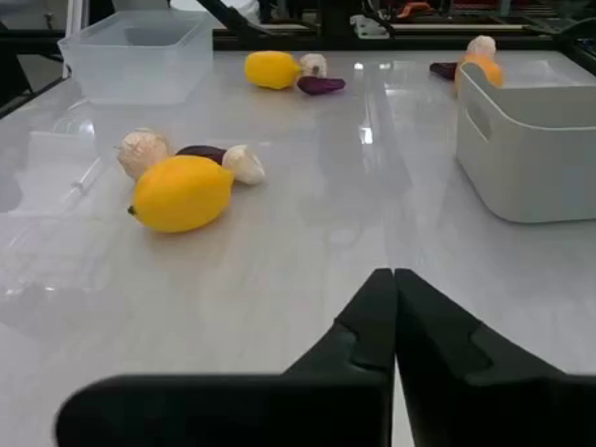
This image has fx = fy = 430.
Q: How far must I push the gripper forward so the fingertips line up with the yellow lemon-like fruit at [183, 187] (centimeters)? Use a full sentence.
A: In the gripper's forward direction, the gap from the tips to the yellow lemon-like fruit at [183, 187] measures 17.8 cm.
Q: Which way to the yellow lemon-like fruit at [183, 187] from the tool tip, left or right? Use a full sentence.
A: Horizontally, the yellow lemon-like fruit at [183, 187] is offset from the gripper to the left.
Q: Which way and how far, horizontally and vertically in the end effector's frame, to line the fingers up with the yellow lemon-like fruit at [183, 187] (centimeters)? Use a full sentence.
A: Move the gripper 12.6 cm to the left and 2.8 cm down.
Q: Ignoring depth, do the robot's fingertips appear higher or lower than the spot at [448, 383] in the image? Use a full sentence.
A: In the image, the robot's fingertips appear higher than the spot at [448, 383].
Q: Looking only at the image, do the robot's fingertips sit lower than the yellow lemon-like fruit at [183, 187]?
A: Yes.
